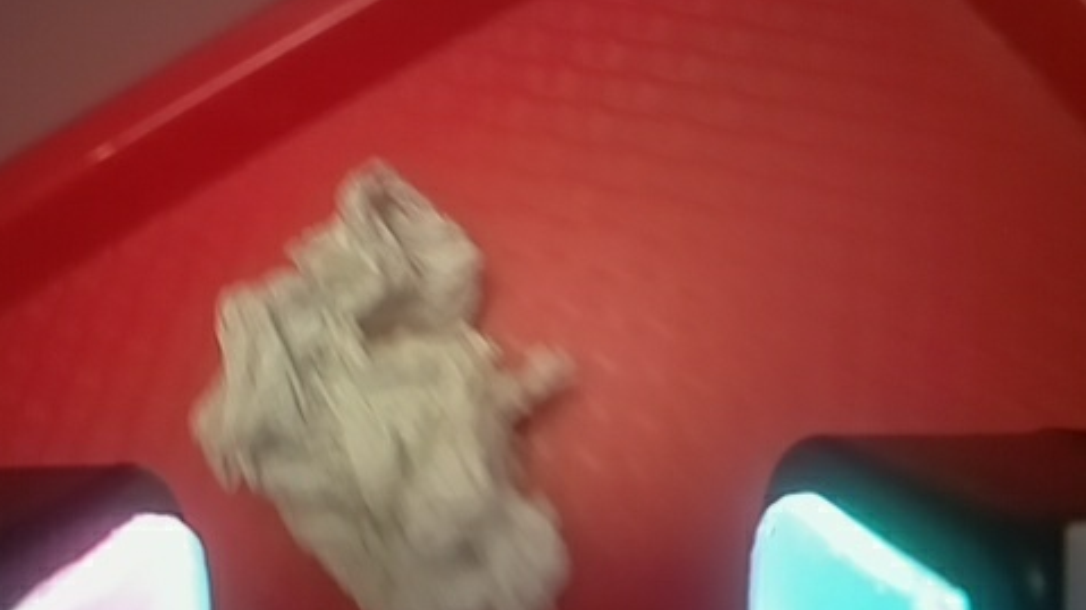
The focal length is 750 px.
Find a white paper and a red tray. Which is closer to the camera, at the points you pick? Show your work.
White paper: pixel (363, 404), depth ≈ 10.5 cm
Red tray: pixel (801, 132), depth ≈ 14.3 cm
Compare the depths: 10.5 < 14.3
Answer: white paper
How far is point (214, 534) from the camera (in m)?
0.129
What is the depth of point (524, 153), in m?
0.147
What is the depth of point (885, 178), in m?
0.138
